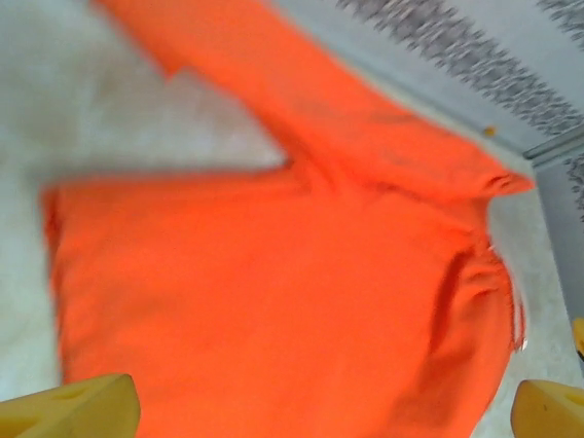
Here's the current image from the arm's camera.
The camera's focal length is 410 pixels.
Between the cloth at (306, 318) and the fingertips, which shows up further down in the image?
The fingertips.
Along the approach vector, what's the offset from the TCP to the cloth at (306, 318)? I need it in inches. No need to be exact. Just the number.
8
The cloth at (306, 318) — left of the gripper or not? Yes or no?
Yes.
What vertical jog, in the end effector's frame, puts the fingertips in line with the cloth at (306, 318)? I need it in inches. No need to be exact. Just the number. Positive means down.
5
